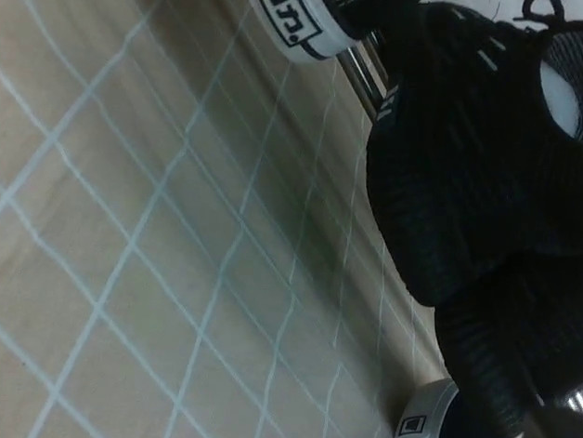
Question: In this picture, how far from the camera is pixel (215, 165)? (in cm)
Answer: Approximately 39.6cm.

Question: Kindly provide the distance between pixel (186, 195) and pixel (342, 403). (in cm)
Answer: Approximately 14.0cm.

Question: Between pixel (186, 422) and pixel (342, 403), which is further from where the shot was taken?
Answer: Pixel (342, 403).

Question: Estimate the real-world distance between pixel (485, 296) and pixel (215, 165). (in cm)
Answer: Approximately 14.1cm.

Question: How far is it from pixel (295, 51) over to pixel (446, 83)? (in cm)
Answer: Approximately 9.1cm.

